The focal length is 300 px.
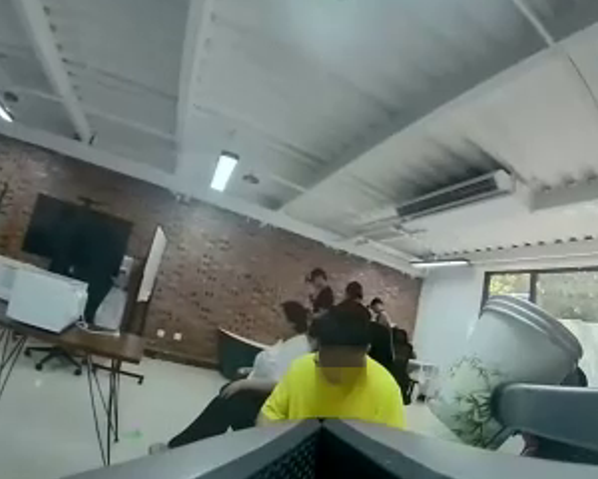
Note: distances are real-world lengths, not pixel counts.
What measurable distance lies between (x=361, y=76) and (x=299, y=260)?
11.206 ft

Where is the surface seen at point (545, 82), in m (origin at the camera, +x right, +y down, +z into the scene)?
(1.631, -1.094, 1.554)

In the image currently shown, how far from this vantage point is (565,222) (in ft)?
10.158

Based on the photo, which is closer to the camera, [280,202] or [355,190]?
[355,190]

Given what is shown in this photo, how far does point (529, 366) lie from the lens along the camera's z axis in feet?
0.420

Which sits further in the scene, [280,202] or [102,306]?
[280,202]

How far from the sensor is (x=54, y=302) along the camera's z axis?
1.287 m

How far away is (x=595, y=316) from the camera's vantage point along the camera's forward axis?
10.394ft

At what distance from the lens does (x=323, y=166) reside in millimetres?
3591

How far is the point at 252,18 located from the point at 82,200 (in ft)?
10.346

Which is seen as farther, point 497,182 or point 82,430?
point 497,182

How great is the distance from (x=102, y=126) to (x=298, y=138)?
281.5cm

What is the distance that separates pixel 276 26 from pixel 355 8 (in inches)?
22.42

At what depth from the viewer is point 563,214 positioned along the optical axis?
9.703 ft

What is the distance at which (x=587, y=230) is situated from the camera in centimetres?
304.6

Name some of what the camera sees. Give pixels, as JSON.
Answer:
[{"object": "window", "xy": [583, 320]}]

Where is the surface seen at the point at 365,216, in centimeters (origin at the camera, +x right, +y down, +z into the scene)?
(104.3, -36.8, 465.3)

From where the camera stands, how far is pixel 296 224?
16.943 feet
